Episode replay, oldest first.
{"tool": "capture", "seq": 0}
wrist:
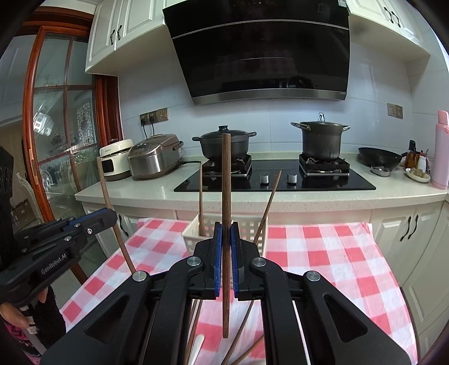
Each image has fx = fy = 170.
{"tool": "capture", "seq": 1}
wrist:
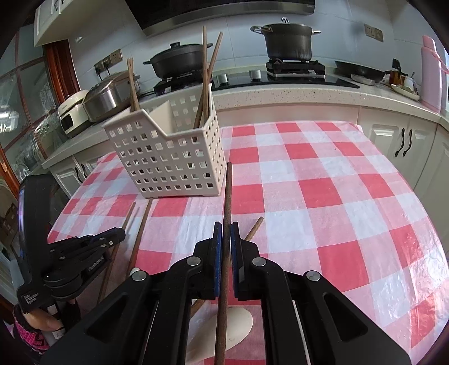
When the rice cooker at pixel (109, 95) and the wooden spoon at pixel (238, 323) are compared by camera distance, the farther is the rice cooker.
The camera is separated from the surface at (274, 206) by 222 millimetres.
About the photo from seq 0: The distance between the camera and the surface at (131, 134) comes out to 1229 millimetres.
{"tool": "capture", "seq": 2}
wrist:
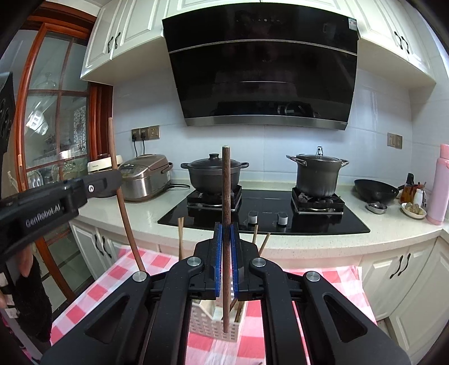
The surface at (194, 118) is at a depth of 897 millimetres.
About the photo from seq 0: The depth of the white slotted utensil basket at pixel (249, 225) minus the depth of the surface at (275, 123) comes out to -628 millimetres.
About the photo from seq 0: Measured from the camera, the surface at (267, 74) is 742 millimetres away.
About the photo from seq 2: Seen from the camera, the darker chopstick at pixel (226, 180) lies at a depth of 120 millimetres.
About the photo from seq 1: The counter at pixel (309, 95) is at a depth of 360 millimetres.
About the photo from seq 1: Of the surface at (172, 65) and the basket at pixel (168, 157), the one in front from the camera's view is the basket at pixel (168, 157).
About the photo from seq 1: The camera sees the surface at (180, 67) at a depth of 530 millimetres.
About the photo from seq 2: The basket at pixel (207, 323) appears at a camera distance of 242 millimetres.
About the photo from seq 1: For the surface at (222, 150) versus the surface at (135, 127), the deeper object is the surface at (222, 150).
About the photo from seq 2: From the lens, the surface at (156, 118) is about 1054 millimetres away.
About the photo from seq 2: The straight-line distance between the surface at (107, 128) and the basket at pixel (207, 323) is 1448 millimetres.
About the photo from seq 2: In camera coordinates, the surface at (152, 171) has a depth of 830 millimetres.
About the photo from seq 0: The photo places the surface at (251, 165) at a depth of 891 millimetres.
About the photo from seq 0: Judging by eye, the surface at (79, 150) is 1007 millimetres from the camera.
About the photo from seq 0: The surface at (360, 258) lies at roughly 323 millimetres from the camera.
